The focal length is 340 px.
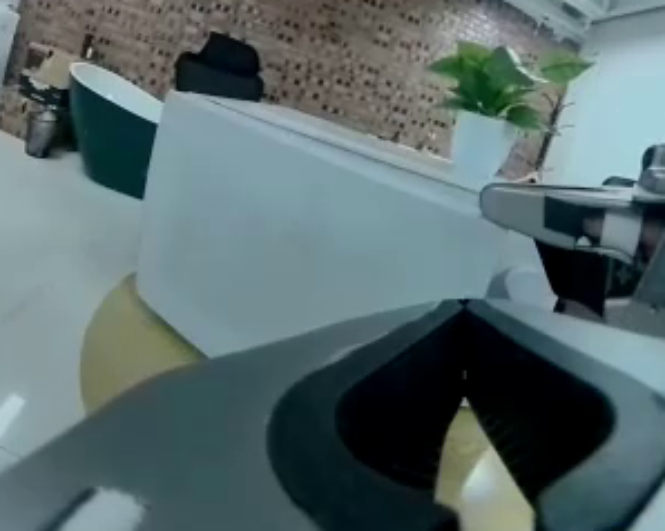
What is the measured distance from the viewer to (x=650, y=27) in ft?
4.576

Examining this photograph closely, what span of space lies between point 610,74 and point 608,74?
1.17 inches

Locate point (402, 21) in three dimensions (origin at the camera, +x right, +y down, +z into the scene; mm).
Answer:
(445, -1976, 2277)

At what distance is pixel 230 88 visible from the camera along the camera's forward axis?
165.6 centimetres

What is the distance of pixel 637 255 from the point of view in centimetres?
13.3

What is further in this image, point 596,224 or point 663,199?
point 596,224

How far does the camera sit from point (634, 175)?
5.738ft

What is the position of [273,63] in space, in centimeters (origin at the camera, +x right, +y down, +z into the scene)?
(-56.3, -150.9, 245.6)

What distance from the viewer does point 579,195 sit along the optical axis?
15.1 centimetres

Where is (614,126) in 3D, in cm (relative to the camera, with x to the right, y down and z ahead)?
(221.1, -100.3, 189.0)

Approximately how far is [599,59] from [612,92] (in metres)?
0.457

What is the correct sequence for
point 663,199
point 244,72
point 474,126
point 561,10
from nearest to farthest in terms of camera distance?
1. point 663,199
2. point 474,126
3. point 244,72
4. point 561,10

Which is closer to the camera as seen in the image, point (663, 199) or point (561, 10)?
point (663, 199)

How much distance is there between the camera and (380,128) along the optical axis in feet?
8.851

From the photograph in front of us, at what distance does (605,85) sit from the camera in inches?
76.04

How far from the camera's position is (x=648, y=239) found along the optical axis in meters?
0.124

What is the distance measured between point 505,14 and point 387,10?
115.7cm

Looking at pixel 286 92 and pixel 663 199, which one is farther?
pixel 286 92

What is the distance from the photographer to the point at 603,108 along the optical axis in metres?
1.981

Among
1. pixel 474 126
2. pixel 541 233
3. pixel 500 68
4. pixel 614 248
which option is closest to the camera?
pixel 614 248

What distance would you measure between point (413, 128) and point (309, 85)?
955 mm

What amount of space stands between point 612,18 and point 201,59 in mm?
3377

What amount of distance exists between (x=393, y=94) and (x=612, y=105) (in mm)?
1931
